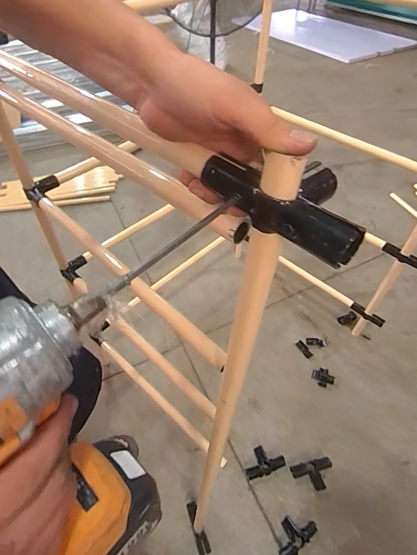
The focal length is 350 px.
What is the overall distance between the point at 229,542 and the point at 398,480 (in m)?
0.61

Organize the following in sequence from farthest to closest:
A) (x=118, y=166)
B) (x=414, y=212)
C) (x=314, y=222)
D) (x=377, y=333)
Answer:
1. (x=414, y=212)
2. (x=377, y=333)
3. (x=118, y=166)
4. (x=314, y=222)

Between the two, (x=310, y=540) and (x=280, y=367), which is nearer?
(x=310, y=540)

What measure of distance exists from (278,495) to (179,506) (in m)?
0.32

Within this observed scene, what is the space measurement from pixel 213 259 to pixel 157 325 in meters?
0.47

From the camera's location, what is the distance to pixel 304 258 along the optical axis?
5.693ft

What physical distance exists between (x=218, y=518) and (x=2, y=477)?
3.900 ft

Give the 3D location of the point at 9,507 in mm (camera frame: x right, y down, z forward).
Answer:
(-94, 108, 165)

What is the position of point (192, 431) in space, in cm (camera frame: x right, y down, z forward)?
(-5.1, 45.6, 106.4)

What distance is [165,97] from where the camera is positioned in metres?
0.25

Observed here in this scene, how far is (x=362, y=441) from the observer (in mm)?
1317

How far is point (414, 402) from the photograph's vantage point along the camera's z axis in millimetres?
1427

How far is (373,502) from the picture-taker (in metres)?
1.20

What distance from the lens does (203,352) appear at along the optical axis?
1.744 feet

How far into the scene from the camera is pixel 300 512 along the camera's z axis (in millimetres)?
1174

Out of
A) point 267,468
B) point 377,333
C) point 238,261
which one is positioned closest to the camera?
point 267,468

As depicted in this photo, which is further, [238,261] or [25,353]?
[238,261]

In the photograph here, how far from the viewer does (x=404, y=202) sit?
224.2 cm

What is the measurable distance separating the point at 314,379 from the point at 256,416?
28.8 centimetres

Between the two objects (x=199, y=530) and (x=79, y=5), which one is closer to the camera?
(x=79, y=5)

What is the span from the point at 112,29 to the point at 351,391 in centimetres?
147.8

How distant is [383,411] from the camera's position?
139.8 cm

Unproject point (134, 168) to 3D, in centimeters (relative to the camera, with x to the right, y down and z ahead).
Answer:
(-8.8, -12.9, 39.4)
